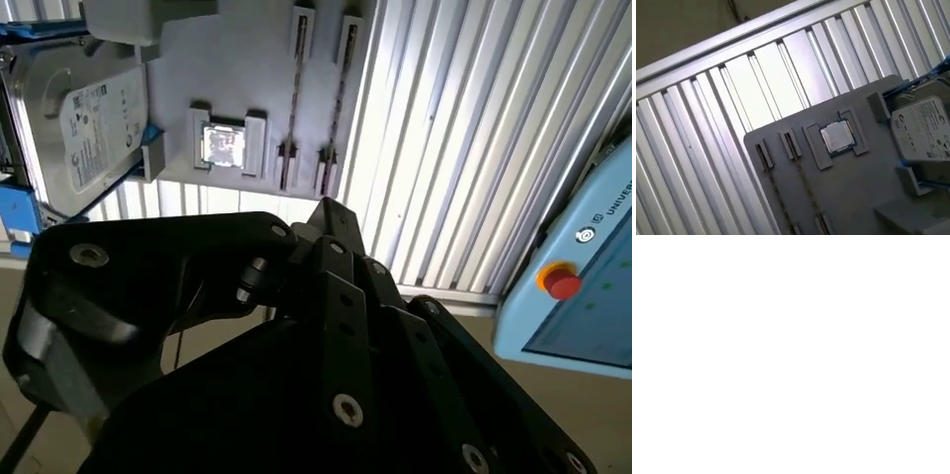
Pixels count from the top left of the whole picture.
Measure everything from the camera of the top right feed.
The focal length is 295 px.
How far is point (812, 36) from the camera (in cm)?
36.5
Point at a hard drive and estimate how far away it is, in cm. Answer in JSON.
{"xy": [940, 133], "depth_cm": 25.5}
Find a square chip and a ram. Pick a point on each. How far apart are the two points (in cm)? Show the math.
Square chip: at (837, 137), depth ≈ 34.7 cm
Ram: at (781, 195), depth ≈ 36.0 cm
Gap across the image ≈ 9.6 cm
Depth gap = 36.0 - 34.7 = 1.3 cm
Distance = √(gap across the image² + depth gap²) = √(9.6² + 1.3²) = 9.7 cm
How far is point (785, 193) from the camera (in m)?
0.359
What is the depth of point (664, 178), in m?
0.369
